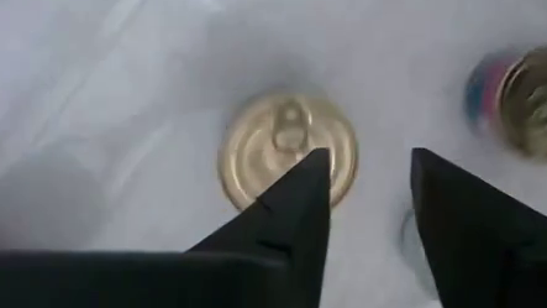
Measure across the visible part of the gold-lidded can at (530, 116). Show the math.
Actual span ≈ 8.0 cm
Edges: (530, 50), (530, 160)
Apparent span = 160 − 50 = 110 px
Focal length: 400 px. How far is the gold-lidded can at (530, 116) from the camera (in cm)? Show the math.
Depth = focal length × actual span ÷ apparent span = 400 × 8.0 ÷ 110 = 29.1 cm
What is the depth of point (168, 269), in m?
0.04
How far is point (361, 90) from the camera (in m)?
0.30
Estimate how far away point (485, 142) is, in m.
0.33
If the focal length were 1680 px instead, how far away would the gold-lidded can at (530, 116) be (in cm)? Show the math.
Depth = focal length × actual span ÷ apparent span = 1680 × 8.0 ÷ 110 = 122.2 cm
